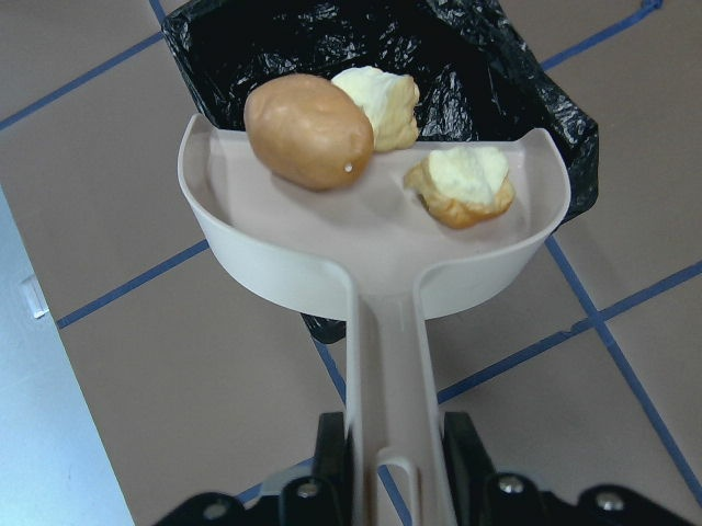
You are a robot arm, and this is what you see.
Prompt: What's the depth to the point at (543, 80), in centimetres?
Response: It's roughly 35.8 centimetres from the lens.

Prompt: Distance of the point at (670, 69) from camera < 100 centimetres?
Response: yes

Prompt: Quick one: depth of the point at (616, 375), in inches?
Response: The depth is 17.8 inches.

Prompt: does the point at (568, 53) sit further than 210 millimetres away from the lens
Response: yes

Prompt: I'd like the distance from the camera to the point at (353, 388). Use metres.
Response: About 0.152 metres from the camera.

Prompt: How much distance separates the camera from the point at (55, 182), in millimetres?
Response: About 546 millimetres from the camera.

